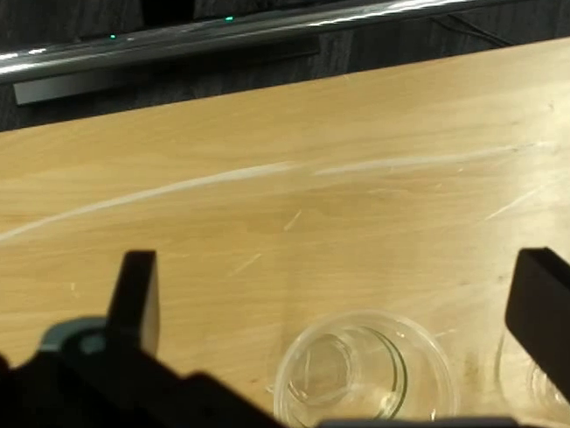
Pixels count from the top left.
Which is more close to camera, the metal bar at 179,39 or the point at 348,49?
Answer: metal bar at 179,39
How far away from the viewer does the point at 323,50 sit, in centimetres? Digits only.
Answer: 135.0
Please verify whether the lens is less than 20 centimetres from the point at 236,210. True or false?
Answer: False.
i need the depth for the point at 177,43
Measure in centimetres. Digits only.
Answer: 50.2
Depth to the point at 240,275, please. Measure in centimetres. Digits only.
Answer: 43.1
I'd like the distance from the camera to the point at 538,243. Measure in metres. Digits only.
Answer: 0.460
